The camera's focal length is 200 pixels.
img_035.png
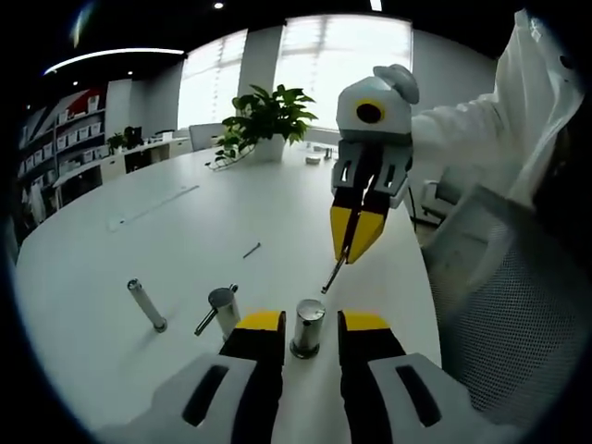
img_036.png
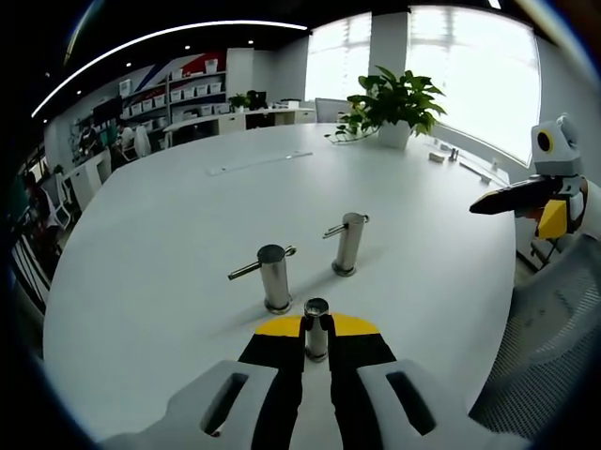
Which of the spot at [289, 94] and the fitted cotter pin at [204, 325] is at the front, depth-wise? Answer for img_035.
The fitted cotter pin at [204, 325].
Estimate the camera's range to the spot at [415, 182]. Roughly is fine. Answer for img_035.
Approx. 81 inches.
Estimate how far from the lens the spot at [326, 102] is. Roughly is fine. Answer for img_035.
Approx. 83 inches.
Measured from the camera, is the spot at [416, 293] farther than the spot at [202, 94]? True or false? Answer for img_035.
False.
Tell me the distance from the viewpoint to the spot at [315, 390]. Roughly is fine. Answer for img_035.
Approx. 5 inches.
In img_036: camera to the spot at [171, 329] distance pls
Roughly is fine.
Approx. 5 inches.
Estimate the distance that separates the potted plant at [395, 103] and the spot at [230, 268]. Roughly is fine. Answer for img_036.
Approx. 31 inches.
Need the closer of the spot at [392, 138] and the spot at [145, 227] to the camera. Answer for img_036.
The spot at [145, 227].
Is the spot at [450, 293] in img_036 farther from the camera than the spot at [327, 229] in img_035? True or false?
False.
